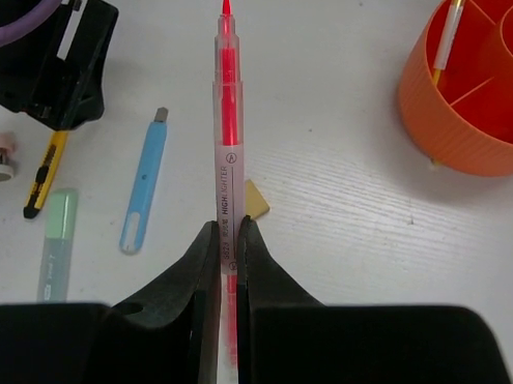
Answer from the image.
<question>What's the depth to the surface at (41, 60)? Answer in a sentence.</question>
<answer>It's about 263 mm away.</answer>
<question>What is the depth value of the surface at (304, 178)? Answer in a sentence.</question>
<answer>It's about 377 mm away.</answer>
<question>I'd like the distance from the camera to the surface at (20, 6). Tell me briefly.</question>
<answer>Around 240 mm.</answer>
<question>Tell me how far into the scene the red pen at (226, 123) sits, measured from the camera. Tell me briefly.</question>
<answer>133 mm, roughly.</answer>
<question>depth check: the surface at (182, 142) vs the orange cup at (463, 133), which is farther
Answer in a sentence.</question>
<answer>That would be the surface at (182, 142).</answer>
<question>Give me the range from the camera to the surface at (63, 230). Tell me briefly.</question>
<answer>Looks like 358 mm.</answer>
